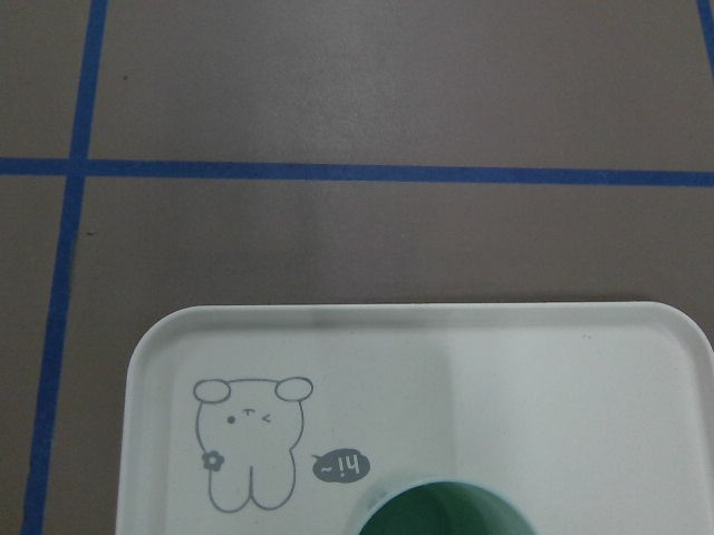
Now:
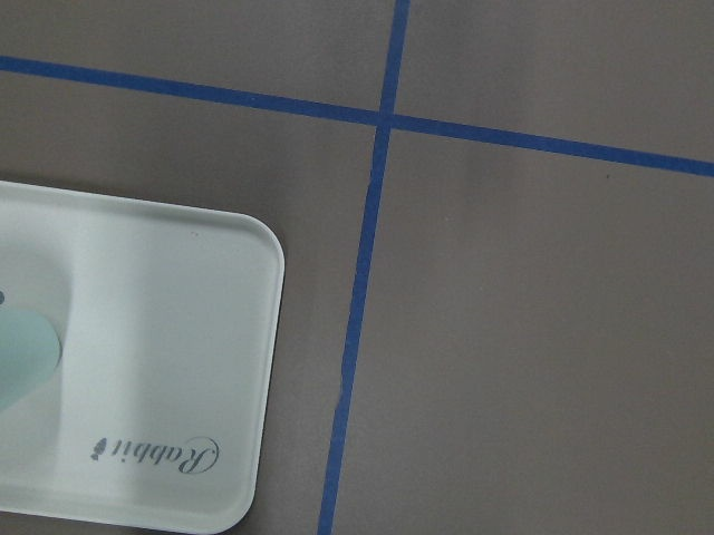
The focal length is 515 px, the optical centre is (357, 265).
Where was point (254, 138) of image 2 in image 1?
[619, 217]
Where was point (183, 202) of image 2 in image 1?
[561, 301]
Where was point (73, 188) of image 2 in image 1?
[430, 305]
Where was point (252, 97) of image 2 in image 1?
[604, 174]
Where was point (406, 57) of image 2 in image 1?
out of view
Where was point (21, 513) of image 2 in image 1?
out of view
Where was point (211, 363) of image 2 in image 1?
[649, 506]
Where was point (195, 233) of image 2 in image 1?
[588, 336]
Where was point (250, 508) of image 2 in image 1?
out of view
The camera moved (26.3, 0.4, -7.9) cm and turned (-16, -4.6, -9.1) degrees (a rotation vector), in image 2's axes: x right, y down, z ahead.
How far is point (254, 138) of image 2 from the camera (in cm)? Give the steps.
In image 1: (619, 217)
Lens distortion: small
Corrected for the turn = (619, 217) rotated by (16, 4.6, 9.1) degrees = (708, 110)
Parallax in x = 708 − 254 = 454 px
Pixels from centre = 708 − 357 = 351 px
Depth = (focal length × move right − pixels from centre × move ahead) / parallax = (515 × 26.3 − 351 × (-7.9)) / 454 = (13544.5 − (-2772.9)) / 454 = 16317.4 / 454 = 35.9 cm
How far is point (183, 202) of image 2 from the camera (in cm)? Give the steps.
In image 1: (561, 301)
Lens distortion: small
Corrected for the turn = (561, 301) rotated by (16, 4.6, 9.1) degrees = (616, 192)
Parallax in x = 616 − 183 = 433 px
Pixels from centre = 616 − 357 = 259 px
Depth = (focal length × move right − pixels from centre × move ahead) / parallax = (515 × 26.3 − 259 × (-7.9)) / 433 = (13544.5 − (-2046.1)) / 433 = 15590.6 / 433 = 36.0 cm
